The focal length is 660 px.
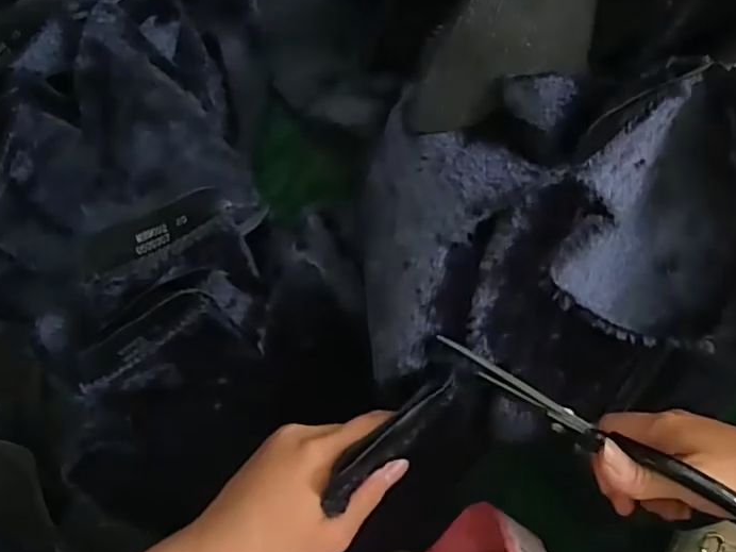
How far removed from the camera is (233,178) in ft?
1.279

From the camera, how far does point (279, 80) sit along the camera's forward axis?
16.48 inches

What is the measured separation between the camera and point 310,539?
287 millimetres

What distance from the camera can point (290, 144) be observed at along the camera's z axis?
46.7cm

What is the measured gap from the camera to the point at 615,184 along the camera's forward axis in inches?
12.80

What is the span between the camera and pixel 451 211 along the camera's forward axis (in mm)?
324

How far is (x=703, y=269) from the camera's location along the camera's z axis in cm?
35.7

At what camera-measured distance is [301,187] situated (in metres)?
0.467

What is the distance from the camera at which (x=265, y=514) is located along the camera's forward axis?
28.7 centimetres
